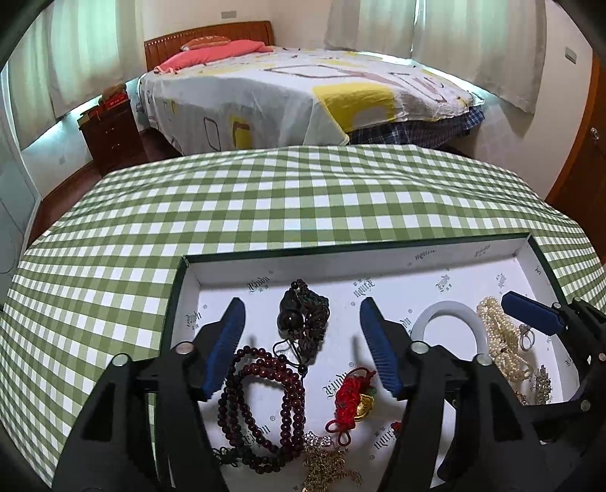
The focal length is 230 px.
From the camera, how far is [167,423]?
39 mm

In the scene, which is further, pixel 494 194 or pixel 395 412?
pixel 494 194

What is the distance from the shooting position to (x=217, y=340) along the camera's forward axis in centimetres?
8.1

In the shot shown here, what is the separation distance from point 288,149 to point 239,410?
1.037ft

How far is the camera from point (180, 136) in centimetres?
86.7

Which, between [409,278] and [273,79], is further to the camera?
[273,79]

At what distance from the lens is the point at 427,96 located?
590 millimetres

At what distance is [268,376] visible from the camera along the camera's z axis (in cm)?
11.8

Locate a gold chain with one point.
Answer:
[326, 462]

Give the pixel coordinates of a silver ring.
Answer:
(527, 336)

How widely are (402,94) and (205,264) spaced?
54.5 centimetres

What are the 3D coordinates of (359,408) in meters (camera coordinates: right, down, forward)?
(0.032, 0.095, 0.108)

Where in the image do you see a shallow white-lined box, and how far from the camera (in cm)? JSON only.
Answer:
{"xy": [417, 254], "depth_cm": 16.2}

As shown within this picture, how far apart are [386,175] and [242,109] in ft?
1.180

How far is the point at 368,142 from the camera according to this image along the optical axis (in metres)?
0.430

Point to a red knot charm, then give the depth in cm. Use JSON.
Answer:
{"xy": [350, 397], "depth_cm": 10.9}

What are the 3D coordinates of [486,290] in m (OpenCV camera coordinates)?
(0.166, 0.042, 0.162)

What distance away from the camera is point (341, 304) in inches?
6.28

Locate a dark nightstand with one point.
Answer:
[112, 133]

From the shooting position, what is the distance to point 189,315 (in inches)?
5.54

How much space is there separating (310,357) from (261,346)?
33 millimetres

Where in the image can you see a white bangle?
[446, 310]

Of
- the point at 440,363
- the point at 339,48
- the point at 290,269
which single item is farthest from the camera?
the point at 339,48
